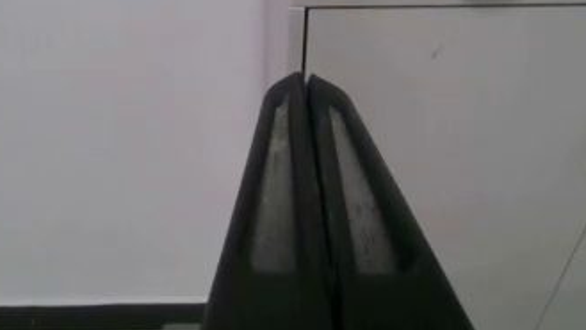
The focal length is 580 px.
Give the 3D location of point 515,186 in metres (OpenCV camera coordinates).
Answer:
(0.154, 0.014, 0.416)

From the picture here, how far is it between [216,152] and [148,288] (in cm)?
27.3

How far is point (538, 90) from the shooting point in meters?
0.36

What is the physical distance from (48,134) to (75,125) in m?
0.03

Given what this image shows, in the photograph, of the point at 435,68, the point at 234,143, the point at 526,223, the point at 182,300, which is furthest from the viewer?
the point at 182,300

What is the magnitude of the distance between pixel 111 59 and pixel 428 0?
1.284 ft

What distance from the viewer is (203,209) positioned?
2.446ft

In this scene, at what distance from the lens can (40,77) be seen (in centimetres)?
60.2

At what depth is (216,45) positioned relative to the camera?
59.5 centimetres

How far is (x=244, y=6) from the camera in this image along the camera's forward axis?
57.0 cm

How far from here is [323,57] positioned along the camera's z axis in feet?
1.07

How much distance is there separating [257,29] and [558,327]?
398mm

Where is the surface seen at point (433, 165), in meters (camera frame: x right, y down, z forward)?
(0.092, -0.001, 0.393)

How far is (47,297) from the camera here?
0.83 metres

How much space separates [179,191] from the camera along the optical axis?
723 millimetres

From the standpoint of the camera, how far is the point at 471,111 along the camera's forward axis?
1.202 ft

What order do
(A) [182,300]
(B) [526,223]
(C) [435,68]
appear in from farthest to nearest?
1. (A) [182,300]
2. (B) [526,223]
3. (C) [435,68]

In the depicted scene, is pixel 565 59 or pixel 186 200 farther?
pixel 186 200

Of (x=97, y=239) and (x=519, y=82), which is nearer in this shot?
(x=519, y=82)

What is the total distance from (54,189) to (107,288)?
0.20m

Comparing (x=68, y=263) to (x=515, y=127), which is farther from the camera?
(x=68, y=263)

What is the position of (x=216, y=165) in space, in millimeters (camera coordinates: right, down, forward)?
(-95, -1, 699)

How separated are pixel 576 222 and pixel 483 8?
0.21 m
